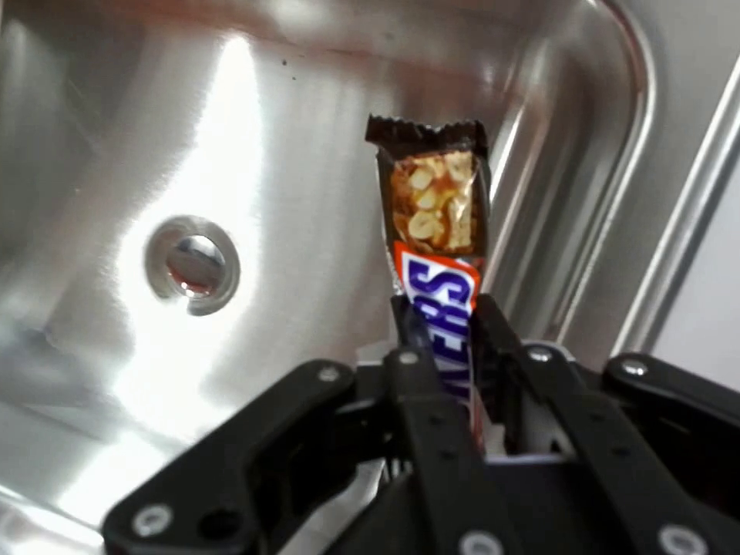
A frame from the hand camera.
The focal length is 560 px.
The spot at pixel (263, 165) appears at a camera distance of 0.349 meters.
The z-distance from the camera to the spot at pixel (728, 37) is 0.193 meters.
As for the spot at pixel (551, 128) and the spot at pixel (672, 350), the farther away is the spot at pixel (551, 128).
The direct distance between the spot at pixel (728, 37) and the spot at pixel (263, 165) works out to 0.243 meters.
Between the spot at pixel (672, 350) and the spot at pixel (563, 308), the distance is 0.041 meters.
